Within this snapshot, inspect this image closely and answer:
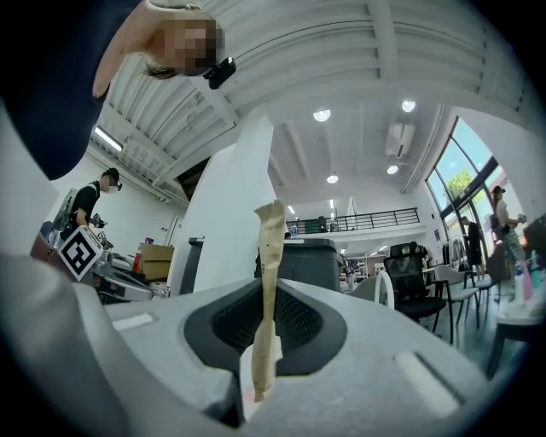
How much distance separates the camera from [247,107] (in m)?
1.340

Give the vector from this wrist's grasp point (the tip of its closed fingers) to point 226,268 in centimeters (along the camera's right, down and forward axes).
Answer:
(-20.0, 19.1, 46.0)

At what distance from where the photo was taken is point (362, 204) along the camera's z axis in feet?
16.813

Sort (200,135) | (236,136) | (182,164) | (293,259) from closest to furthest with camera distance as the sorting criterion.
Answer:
(293,259) < (236,136) < (200,135) < (182,164)

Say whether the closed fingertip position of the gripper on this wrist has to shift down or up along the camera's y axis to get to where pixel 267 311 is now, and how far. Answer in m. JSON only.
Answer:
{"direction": "down", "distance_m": 0.024}

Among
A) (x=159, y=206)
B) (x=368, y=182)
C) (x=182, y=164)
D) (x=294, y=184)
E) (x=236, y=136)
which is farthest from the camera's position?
(x=294, y=184)

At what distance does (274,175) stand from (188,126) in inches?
193.60

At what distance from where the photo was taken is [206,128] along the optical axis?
1.589 metres

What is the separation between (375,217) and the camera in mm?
4639

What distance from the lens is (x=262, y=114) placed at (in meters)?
1.159

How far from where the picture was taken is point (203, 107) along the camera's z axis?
1.301 m

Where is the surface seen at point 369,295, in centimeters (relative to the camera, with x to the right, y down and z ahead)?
(91.6, 72.9, 90.5)

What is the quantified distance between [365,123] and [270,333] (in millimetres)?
5759

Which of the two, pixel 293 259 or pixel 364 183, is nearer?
pixel 293 259

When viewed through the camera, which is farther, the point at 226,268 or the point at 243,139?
the point at 243,139

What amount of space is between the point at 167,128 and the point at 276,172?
5.002 m

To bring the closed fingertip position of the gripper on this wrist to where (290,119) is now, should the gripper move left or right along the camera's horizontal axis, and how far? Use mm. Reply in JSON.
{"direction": "right", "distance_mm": 232}

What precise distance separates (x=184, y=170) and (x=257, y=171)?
1.967 m

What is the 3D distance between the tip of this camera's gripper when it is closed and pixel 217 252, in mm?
577

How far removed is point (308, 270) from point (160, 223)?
4163mm

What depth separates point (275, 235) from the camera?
0.317ft

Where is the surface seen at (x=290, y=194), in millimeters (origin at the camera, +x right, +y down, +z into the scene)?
(1050, -1181, 6646)

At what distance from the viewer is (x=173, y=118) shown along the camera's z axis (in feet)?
4.485

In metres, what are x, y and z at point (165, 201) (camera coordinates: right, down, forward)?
(-3.062, -0.432, 3.135)

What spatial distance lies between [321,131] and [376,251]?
5.675 meters

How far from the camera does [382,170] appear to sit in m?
4.493

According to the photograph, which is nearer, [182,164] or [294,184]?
[182,164]
